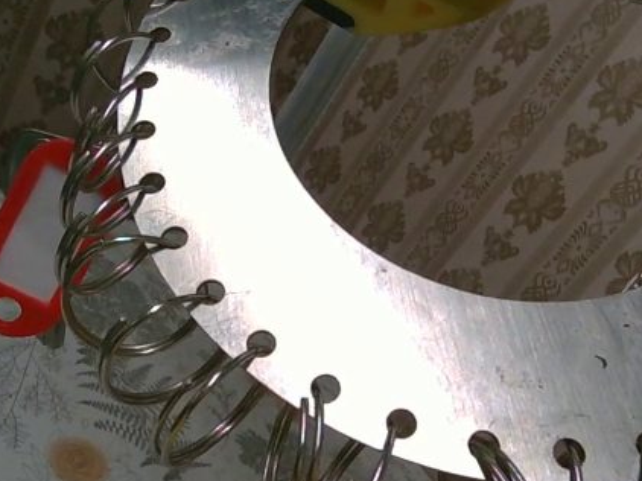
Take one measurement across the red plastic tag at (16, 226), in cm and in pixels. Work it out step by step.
Actual size ≈ 4.0 cm
Edge pixels: (10, 335), (21, 165)
Size in pixels = √((21 - 10)² + (335 - 165)²) = 170 px
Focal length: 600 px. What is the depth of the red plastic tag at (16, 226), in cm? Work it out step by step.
Distance = focal length · actual size / size in pixels = 600 · 4.0 / 170 = 14.1 cm
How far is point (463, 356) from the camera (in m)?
0.085
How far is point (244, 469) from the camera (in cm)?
48.1
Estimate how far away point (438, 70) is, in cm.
74.6
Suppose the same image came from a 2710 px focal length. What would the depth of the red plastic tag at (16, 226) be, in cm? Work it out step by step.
Distance = focal length · actual size / size in pixels = 2710 · 4.0 / 170 = 63.8 cm
